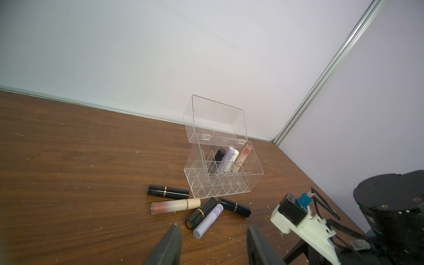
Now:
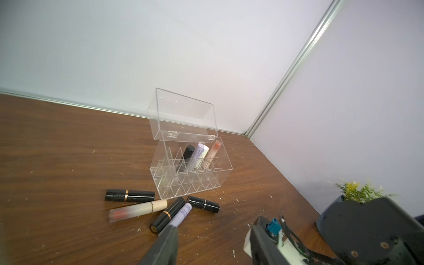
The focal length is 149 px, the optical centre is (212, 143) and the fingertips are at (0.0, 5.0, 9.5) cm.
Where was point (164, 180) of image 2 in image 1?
[196, 180]
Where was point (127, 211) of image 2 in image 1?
[165, 206]
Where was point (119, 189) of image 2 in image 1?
[159, 185]
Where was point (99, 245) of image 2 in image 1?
[143, 233]
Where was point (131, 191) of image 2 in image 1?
[169, 188]
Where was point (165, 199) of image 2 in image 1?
[198, 198]
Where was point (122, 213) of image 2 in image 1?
[161, 207]
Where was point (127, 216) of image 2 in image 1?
[166, 210]
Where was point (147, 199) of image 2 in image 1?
[183, 196]
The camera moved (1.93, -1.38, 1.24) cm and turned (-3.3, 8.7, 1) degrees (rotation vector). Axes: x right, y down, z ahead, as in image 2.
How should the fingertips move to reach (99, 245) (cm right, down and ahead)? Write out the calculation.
Same point in image 1: (143, 233)
Lens distortion: small
Corrected for the turn = (143, 233) rotated by (3.3, -8.7, -1) degrees = (118, 230)
Shift in x = 118 − 99 = 19 px
Pixels from centre = 118 − 212 = -94 px
Depth = (focal length × move right − pixels from centre × move ahead) / shift = (149 × 1.93 − (-94) × 1.24) / 19 = (287.57 − (-116.56)) / 19 = 404.13 / 19 = 21.3 cm
Right of the camera ≈ -16.2 cm
Down from the camera ≈ 13.6 cm
Offset = (right, down, depth) − fingertips = (-16.2, 13.6, 21.3) − (0.0, 5.0, 9.5) = (-16.2, 8.6, 11.8) cm
Between the fingers? no
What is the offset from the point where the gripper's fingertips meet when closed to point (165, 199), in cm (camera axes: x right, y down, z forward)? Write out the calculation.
Same point in image 1: (198, 198)
Lens distortion: small
Corrected for the turn = (198, 198) rotated by (3.3, -8.7, -1) degrees = (176, 190)
Shift in x = 176 − 165 = 11 px
Pixels from centre = 176 − 212 = -36 px
Depth = (focal length × move right − pixels from centre × move ahead) / shift = (149 × 1.93 − (-36) × 1.24) / 11 = (287.57 − (-44.64)) / 11 = 332.21 / 11 = 30.2 cm
Right of the camera ≈ -9.6 cm
Down from the camera ≈ 10.5 cm
Offset = (right, down, depth) − fingertips = (-9.6, 10.5, 30.2) − (0.0, 5.0, 9.5) = (-9.6, 5.5, 20.7) cm
Between the fingers? no
